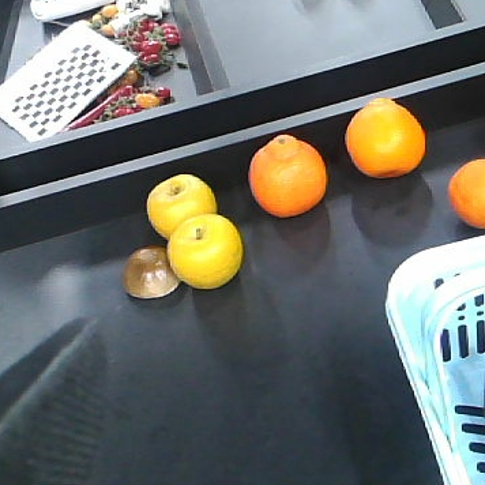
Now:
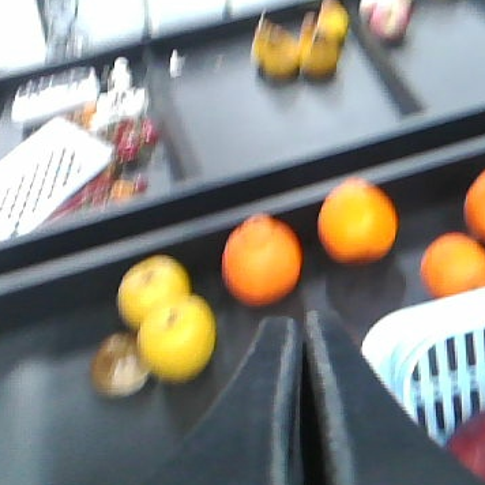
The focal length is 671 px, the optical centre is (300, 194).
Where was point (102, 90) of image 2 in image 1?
out of view
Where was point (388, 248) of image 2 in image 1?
[416, 165]
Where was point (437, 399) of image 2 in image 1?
[461, 324]
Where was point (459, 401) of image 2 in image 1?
[483, 324]
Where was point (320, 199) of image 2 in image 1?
[349, 114]
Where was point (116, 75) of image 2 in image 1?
out of view
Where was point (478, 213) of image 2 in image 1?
out of view
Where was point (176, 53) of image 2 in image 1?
out of view
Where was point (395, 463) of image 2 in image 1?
on the gripper
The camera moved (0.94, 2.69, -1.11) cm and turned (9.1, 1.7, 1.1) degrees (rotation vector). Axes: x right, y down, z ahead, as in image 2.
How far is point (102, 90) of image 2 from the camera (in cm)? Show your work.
Match in image 1: out of view, so can't triangulate
Depth by eye ≈ 138.4 cm
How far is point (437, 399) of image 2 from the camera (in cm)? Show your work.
Match in image 1: (461, 324)
Lens distortion: small
Corrected for the turn = (461, 324) rotated by (-9.1, -1.7, -1.1) degrees = (450, 435)
Shift in y = 435 - 399 = 36 px
Pixels from centre = 435 - 194 = 241 px
Depth = (focal length * move down - pixels from centre * move ahead) / shift = (671 * 2.69 - 241 * (-1.11)) / 36 = (1804.99 - (-267.51)) / 36 = 2072.5 / 36 = 57.6 cm
